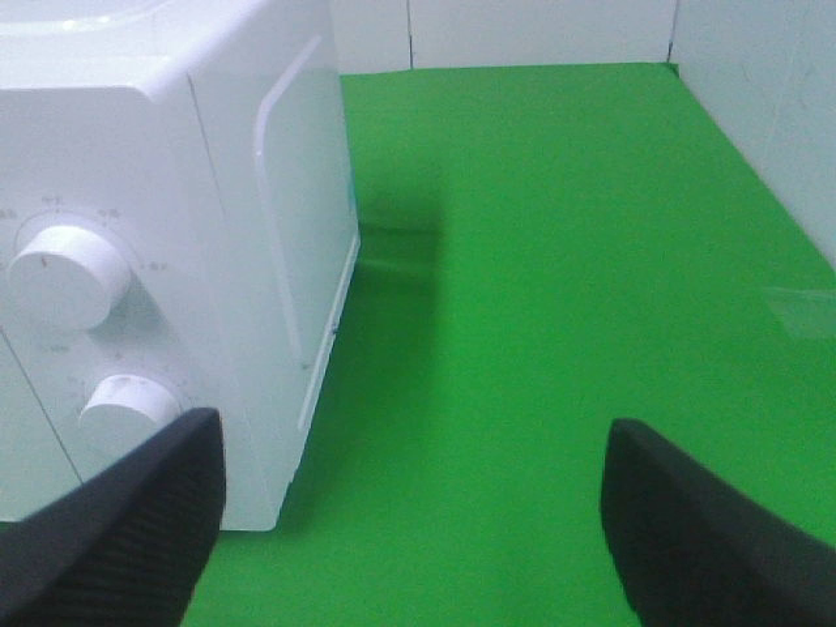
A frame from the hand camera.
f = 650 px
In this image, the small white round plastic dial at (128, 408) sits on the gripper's left.
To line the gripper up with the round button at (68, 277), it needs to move 0.120 m left.
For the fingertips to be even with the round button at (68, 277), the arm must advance 0.117 m.
